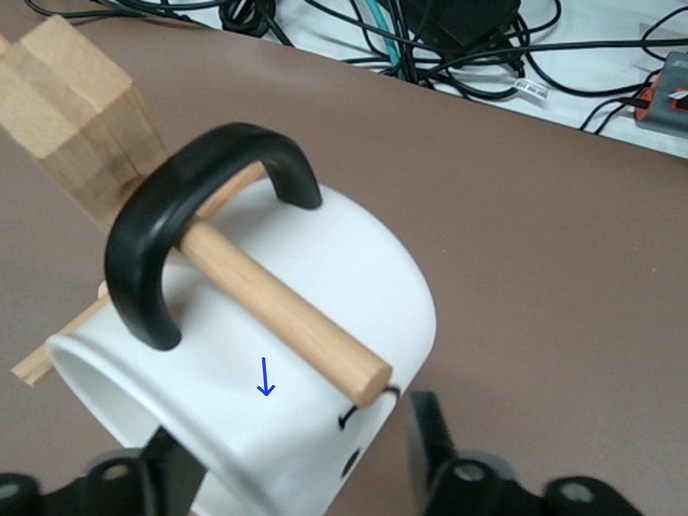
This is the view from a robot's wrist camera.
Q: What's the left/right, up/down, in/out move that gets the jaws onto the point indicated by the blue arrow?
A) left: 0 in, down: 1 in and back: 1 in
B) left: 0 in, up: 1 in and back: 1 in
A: B
